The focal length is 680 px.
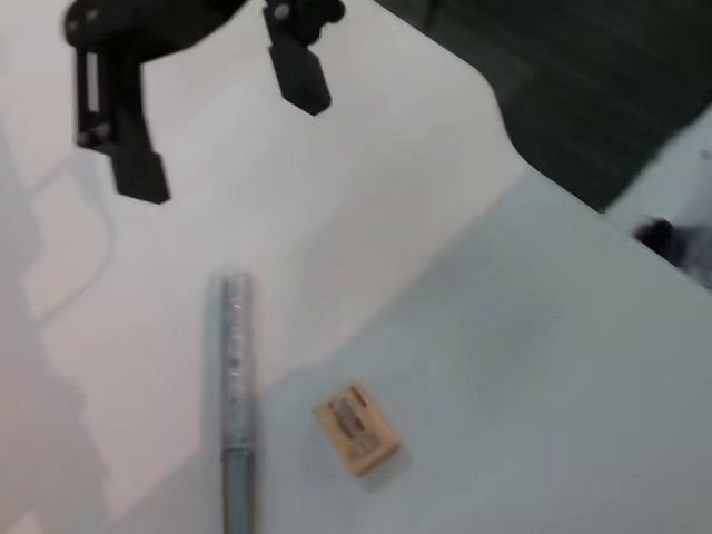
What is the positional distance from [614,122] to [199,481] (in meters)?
1.087

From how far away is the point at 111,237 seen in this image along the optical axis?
36.0 cm

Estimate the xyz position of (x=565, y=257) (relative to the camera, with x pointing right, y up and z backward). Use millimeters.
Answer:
(93, 5, -293)

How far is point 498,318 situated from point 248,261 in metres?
0.123

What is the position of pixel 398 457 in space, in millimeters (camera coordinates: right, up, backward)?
(20, -77, -276)

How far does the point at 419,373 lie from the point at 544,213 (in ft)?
0.298

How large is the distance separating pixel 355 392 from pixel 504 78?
1108 millimetres

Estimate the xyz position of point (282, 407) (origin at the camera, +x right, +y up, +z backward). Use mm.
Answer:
(-29, -61, -298)

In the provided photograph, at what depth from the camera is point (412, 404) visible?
28.4cm

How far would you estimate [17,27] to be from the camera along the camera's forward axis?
1.472 feet

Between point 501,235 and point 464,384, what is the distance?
70mm

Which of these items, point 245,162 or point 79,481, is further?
point 245,162

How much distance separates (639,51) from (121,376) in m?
1.188

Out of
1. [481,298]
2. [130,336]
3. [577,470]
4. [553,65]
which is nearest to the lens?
[577,470]

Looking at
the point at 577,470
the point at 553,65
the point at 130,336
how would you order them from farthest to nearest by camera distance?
1. the point at 553,65
2. the point at 130,336
3. the point at 577,470

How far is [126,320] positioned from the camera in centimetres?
33.7

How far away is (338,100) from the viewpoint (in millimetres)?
359

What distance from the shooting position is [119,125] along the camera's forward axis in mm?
233

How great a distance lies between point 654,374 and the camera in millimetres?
265

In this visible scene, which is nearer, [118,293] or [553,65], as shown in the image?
[118,293]

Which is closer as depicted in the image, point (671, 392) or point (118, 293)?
point (671, 392)

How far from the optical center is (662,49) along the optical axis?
1.220 metres

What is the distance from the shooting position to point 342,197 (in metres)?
0.334
